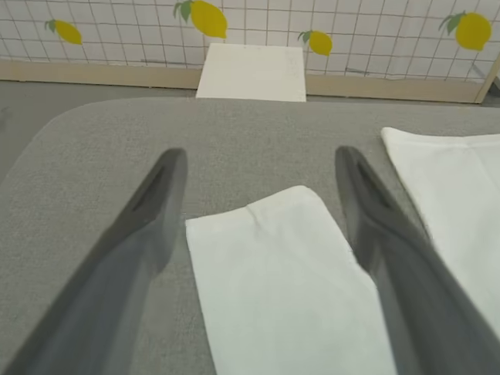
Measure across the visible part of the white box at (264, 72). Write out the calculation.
True span ≈ 22.2 cm
Edge pixels: (202, 69), (305, 74)
Span in pixels = √((305 - 202)² + (74 - 69)²) = 103 px
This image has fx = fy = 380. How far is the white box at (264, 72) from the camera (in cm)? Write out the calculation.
Distance from the camera = focal length × true span / span in pixels = 380 × 22.2 / 103 = 81.9 cm
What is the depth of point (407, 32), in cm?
84.8
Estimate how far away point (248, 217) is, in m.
0.296
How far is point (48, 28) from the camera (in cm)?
89.0
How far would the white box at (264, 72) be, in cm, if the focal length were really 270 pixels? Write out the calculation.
Distance from the camera = focal length × true span / span in pixels = 270 × 22.2 / 103 = 58.2 cm
